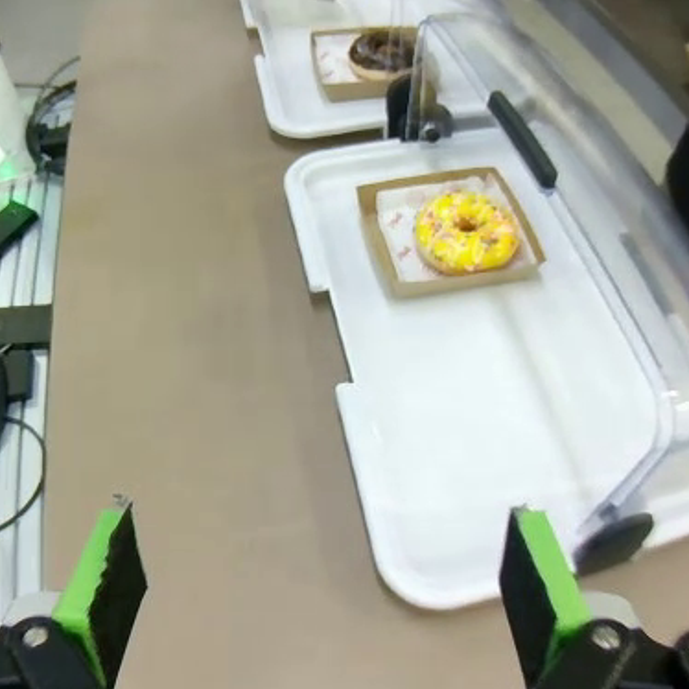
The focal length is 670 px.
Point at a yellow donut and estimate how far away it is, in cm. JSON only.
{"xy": [465, 236], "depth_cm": 57.4}
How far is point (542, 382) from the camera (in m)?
0.510
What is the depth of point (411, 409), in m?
0.508
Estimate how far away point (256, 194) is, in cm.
68.1
